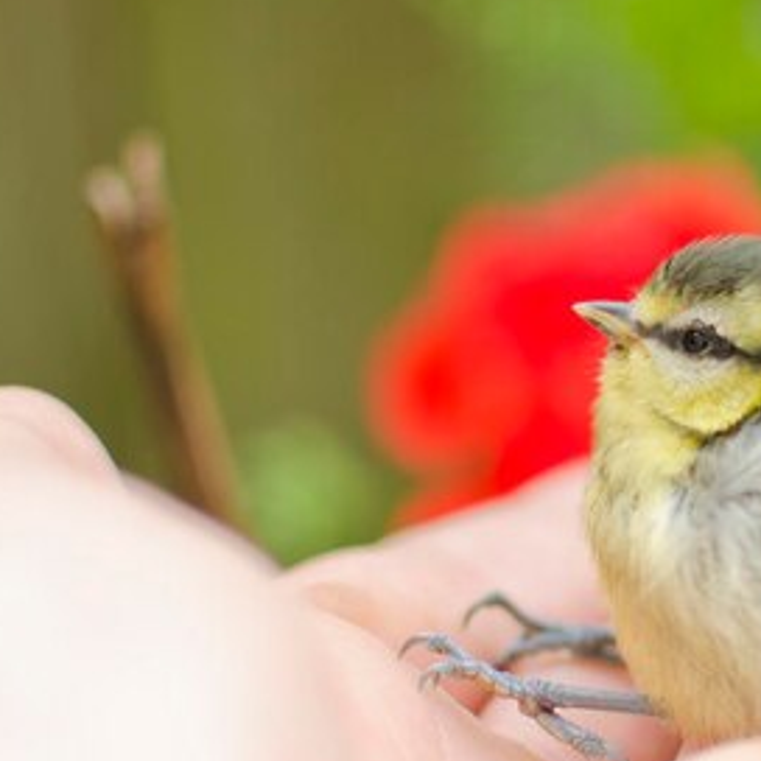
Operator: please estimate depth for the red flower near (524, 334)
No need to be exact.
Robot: 39 centimetres.
